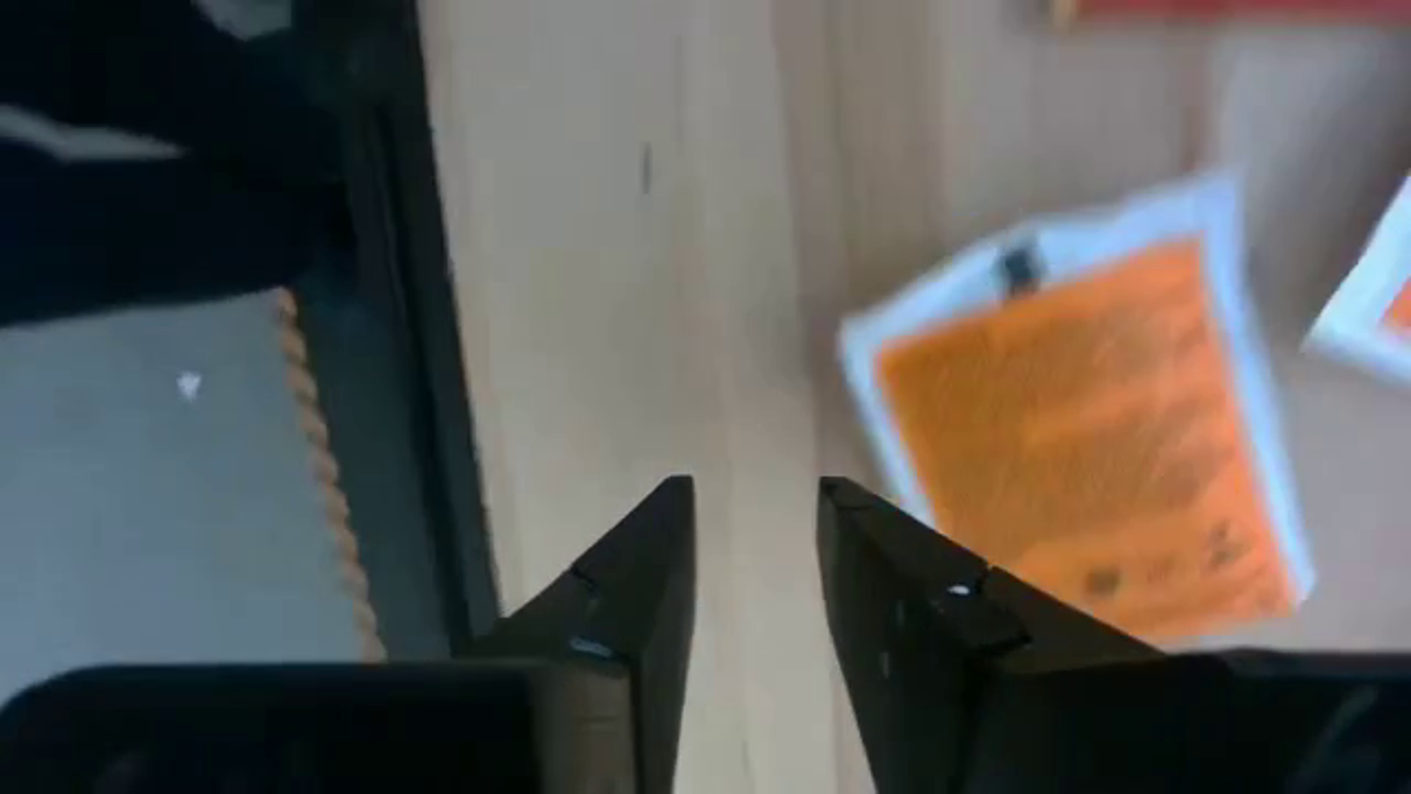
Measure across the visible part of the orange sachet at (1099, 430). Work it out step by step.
True span: about 6.5 cm
Edge pixels: (889, 483), (1270, 388)
Apparent span = sqrt((1270 - 889)^2 + (483 - 388)^2) = 393 px
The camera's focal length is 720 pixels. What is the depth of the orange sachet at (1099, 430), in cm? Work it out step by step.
Distance = focal length * true span / apparent span = 720 * 6.5 / 393 = 11.9 cm
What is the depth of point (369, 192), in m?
0.139
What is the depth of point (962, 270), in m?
0.120
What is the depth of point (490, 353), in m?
0.143
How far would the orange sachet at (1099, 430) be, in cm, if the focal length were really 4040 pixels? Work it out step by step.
Distance = focal length * true span / apparent span = 4040 * 6.5 / 393 = 66.8 cm
